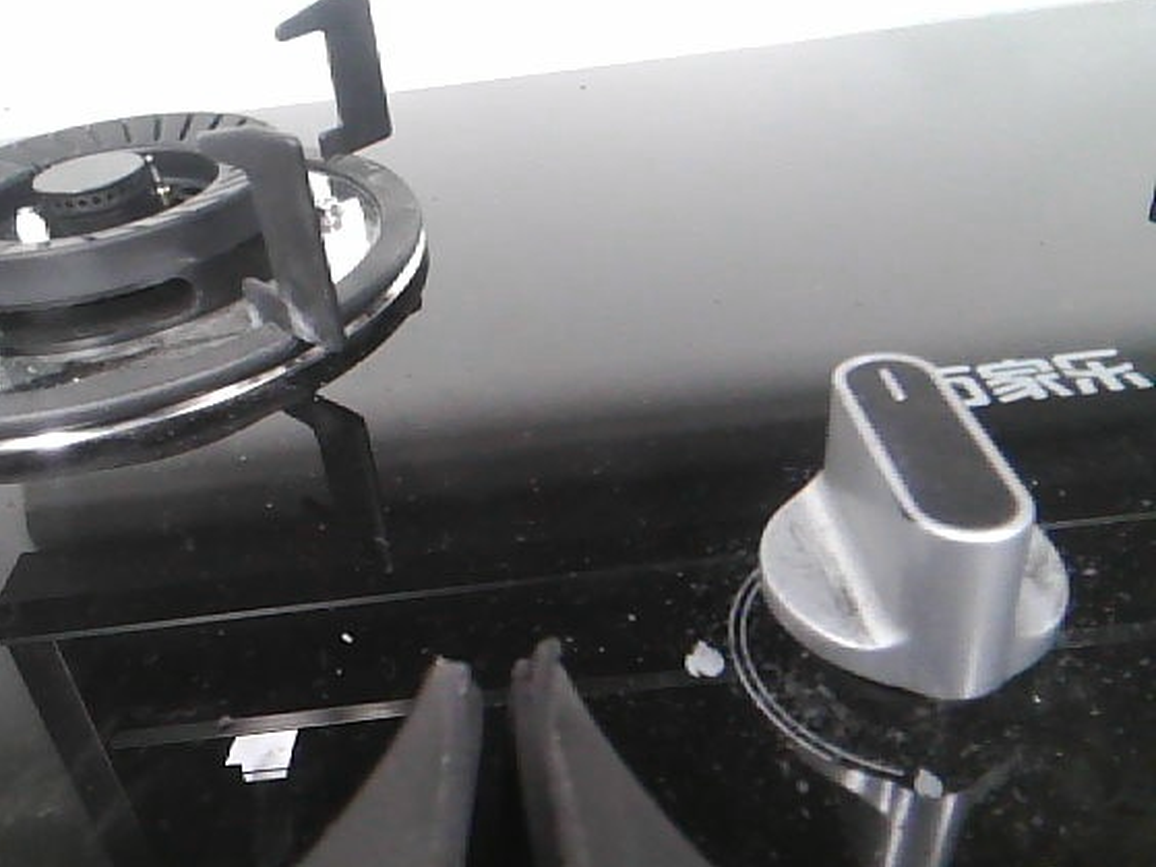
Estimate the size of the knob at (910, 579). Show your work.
Real size ≈ 3.9 cm
Edge pixels: (867, 676), (979, 425)
Apparent size = √((979 − 867)² + (676 − 425)²) = 275 px
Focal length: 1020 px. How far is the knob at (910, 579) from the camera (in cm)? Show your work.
Distance from the camera = focal length × real size / apparent size = 1020 × 3.9 / 275 = 14.5 cm
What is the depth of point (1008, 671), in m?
0.14
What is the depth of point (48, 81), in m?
0.54
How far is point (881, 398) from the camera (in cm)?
15.1
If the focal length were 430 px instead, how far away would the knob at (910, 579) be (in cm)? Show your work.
Distance from the camera = focal length × real size / apparent size = 430 × 3.9 / 275 = 6.1 cm
